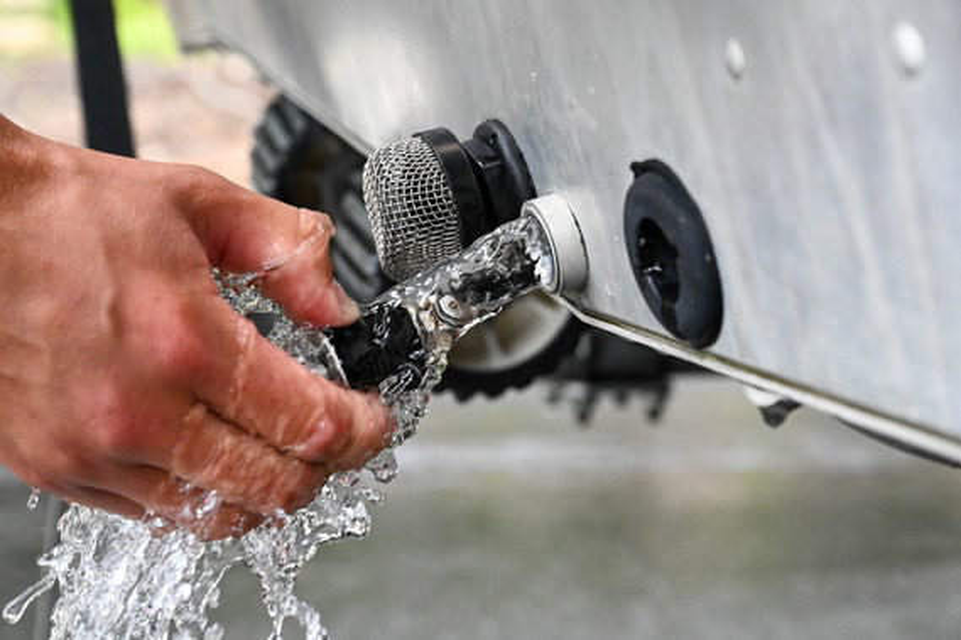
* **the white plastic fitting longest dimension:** 0.04 metres
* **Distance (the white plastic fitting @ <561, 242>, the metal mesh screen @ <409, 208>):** 0.08 metres
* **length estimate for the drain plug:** 0.07 metres
